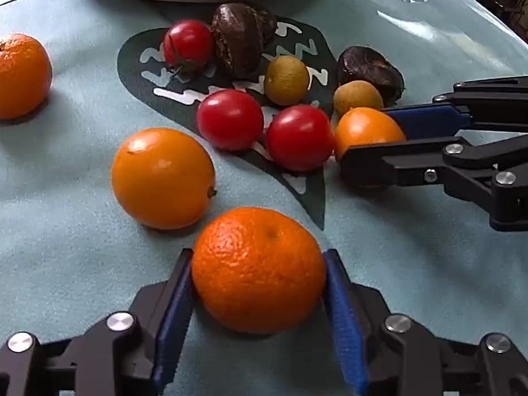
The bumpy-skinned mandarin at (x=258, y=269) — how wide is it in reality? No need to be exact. ~42 mm
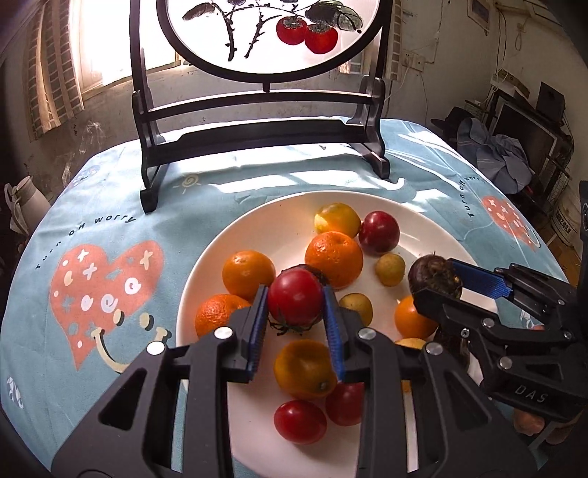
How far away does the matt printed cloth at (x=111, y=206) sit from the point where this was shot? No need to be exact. ~236 mm
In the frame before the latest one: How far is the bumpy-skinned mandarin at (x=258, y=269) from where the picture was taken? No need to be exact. ~95 mm
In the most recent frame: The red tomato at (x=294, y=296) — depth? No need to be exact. ~104 mm
